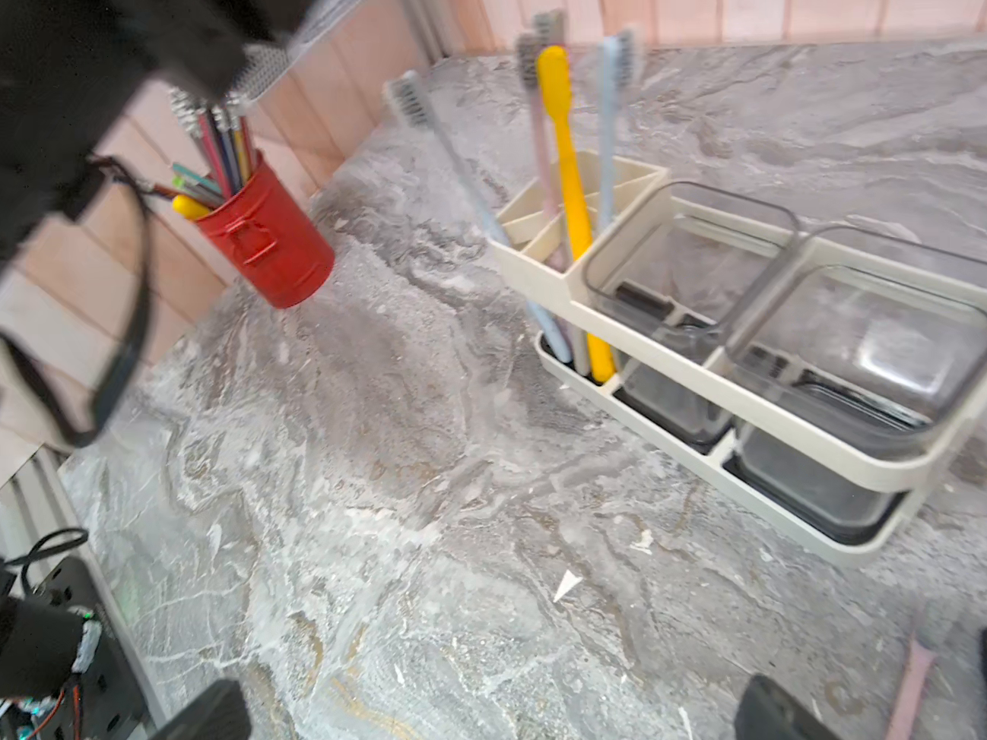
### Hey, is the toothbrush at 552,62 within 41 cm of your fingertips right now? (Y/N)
Y

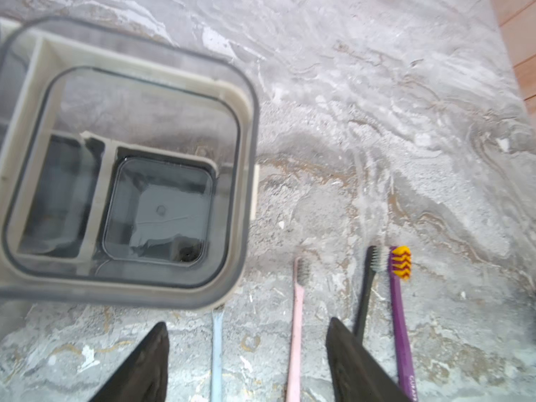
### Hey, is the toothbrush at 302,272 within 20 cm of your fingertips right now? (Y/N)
Y

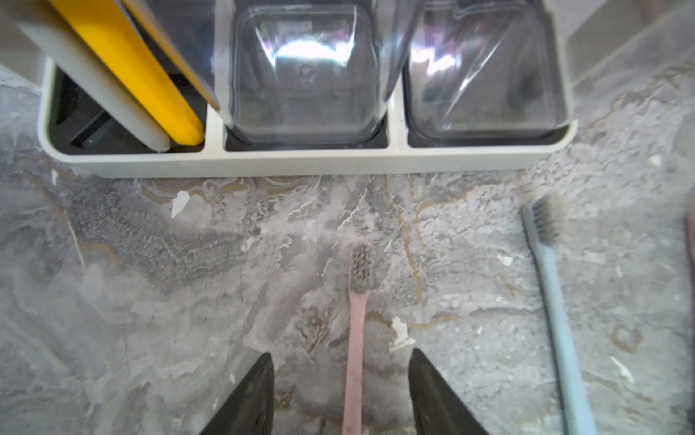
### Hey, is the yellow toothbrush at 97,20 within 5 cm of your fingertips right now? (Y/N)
N

